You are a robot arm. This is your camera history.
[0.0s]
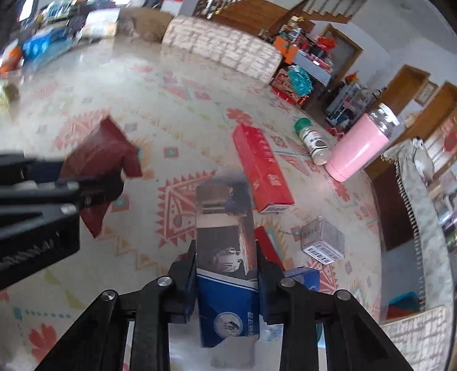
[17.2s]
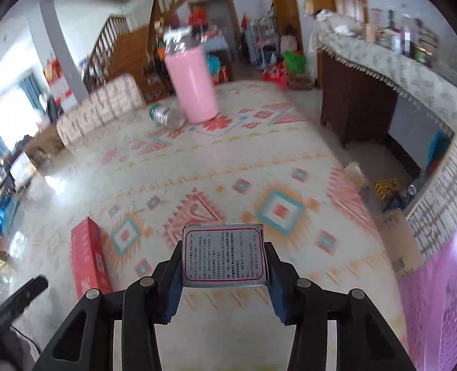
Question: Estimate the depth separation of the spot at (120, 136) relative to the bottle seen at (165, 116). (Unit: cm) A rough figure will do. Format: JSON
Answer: {"estimate_cm": 8}

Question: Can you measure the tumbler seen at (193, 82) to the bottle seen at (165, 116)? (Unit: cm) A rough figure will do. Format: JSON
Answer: {"estimate_cm": 9}

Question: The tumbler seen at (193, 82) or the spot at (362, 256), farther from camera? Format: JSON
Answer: {"estimate": "tumbler seen at (193, 82)"}

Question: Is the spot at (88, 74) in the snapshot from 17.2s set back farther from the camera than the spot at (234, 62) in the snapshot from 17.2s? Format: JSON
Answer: {"estimate": false}

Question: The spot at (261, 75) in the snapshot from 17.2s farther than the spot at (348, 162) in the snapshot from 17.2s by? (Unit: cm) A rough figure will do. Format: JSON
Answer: {"estimate_cm": 155}

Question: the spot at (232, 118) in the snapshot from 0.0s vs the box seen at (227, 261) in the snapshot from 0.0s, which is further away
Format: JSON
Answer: {"estimate": "spot at (232, 118) in the snapshot from 0.0s"}

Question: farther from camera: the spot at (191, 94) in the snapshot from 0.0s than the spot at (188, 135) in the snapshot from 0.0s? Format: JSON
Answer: {"estimate": true}

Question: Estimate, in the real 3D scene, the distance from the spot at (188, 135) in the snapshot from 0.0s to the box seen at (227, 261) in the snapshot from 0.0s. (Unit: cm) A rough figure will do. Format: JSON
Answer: {"estimate_cm": 19}

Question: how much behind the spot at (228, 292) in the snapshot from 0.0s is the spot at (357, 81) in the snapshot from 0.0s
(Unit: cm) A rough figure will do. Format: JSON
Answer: {"estimate_cm": 259}

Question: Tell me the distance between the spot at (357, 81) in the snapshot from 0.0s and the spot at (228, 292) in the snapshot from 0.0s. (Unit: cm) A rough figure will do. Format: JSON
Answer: {"estimate_cm": 421}

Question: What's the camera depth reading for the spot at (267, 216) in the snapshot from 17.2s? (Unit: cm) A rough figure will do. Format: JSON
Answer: {"estimate_cm": 19}

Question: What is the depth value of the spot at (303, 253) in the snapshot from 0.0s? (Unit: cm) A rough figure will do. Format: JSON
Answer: {"estimate_cm": 20}

